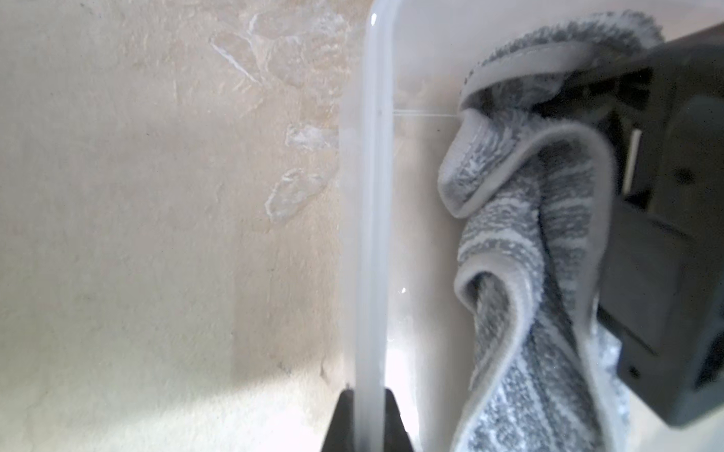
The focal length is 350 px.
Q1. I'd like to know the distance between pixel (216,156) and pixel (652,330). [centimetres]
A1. 13.9 cm

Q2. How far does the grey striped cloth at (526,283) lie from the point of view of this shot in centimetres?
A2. 10.2 cm

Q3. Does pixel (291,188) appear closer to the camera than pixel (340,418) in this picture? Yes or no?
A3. no

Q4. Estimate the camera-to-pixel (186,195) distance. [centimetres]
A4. 12.5 cm

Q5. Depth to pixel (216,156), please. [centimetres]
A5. 12.7 cm

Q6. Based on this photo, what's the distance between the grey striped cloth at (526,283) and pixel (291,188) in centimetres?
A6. 8.7 cm

